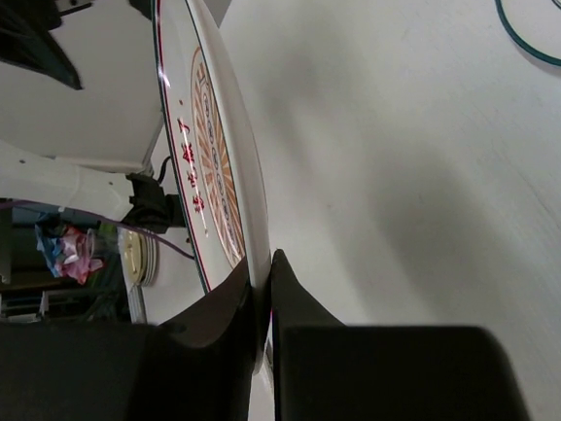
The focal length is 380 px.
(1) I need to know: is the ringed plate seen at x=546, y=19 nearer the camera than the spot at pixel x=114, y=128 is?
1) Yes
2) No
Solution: 1
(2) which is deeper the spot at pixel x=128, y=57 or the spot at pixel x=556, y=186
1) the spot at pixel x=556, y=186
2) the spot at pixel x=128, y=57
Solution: 2
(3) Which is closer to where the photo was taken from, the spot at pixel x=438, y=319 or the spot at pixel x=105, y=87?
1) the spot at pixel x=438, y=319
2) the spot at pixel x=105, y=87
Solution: 1
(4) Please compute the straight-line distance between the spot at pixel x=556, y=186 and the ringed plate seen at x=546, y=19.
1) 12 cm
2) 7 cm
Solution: 1
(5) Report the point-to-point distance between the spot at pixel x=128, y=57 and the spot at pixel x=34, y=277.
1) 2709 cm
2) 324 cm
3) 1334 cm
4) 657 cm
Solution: 2
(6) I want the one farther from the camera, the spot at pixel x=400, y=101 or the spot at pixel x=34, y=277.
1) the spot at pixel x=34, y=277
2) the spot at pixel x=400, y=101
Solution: 1
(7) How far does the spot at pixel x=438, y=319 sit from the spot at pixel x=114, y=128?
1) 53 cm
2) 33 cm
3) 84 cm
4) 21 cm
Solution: 3
